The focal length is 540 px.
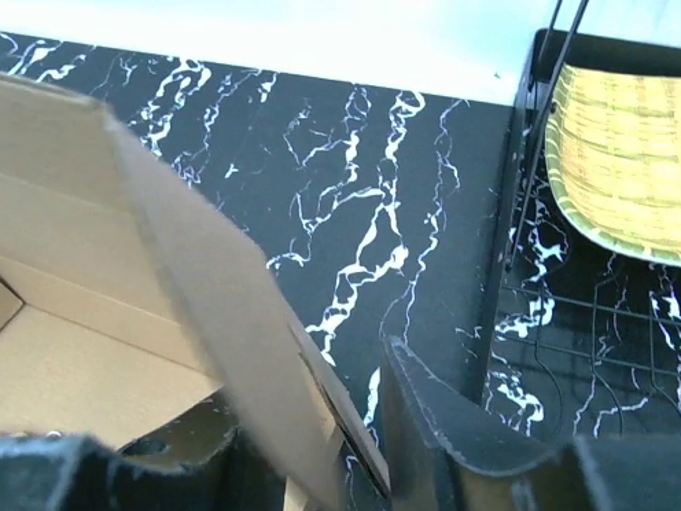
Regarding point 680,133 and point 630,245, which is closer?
point 630,245

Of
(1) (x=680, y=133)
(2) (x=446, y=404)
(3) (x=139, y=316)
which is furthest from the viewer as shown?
(1) (x=680, y=133)

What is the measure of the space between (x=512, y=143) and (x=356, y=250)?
15.7 centimetres

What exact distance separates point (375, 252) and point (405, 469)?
1.028 ft

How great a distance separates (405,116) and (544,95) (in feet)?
0.39

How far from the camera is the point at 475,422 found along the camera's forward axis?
8.5 cm

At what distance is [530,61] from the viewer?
45.4 cm

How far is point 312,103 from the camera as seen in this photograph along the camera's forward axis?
0.49 m

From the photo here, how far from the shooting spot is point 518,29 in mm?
467

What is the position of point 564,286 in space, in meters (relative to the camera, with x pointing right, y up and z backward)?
(0.159, -0.022, -0.377)

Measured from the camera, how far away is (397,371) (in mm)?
112

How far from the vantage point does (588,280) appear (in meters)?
0.38

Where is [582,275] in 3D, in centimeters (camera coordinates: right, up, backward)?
(17.3, -1.4, -38.2)

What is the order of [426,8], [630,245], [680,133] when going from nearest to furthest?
1. [630,245]
2. [680,133]
3. [426,8]

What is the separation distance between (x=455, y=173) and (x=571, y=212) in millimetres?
116

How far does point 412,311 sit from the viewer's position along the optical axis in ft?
1.21

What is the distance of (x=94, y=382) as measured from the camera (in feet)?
1.13

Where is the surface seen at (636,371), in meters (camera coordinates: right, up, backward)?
(0.191, -0.075, -0.341)

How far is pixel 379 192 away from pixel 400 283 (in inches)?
3.36

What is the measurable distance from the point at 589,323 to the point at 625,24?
25.6cm

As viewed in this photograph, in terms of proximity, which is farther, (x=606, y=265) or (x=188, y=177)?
(x=188, y=177)

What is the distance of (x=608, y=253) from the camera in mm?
393

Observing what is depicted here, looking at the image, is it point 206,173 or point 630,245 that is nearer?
point 630,245
